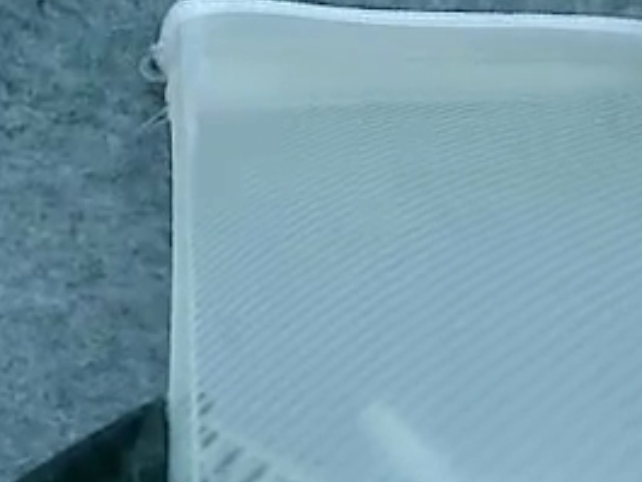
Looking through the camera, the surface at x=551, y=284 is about two hundred forty-eight millimetres away.
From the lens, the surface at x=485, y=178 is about two hundred fifty-two millimetres away.
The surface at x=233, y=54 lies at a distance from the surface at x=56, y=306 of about seventy-seven millimetres.
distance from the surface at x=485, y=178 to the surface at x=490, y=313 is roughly thirty-one millimetres
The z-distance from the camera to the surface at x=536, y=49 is two hundred sixty-eight millimetres.
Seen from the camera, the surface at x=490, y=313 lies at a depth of two hundred forty-eight millimetres.
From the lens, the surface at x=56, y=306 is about two hundred seventy-one millimetres away.
